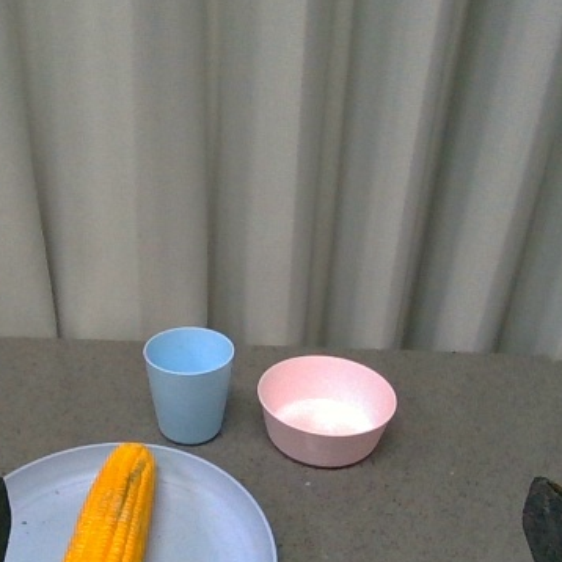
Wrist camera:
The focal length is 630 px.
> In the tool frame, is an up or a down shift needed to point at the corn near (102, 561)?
It's down in the gripper's frame.
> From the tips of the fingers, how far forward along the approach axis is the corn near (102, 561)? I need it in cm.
Around 19cm to go.
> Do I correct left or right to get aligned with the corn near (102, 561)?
Should be left.
